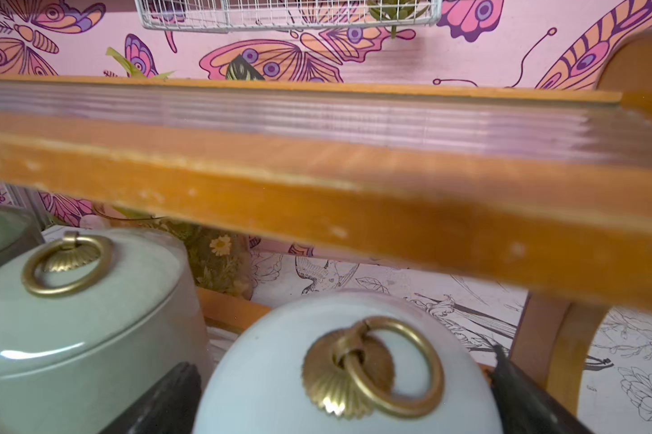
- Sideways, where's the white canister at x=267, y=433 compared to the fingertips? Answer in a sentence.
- Compared with the fingertips, the white canister at x=267, y=433 sits off to the side by 0.6 inches to the left.
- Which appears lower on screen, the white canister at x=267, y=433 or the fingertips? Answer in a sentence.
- In the photo, the white canister at x=267, y=433 appears lower than the fingertips.
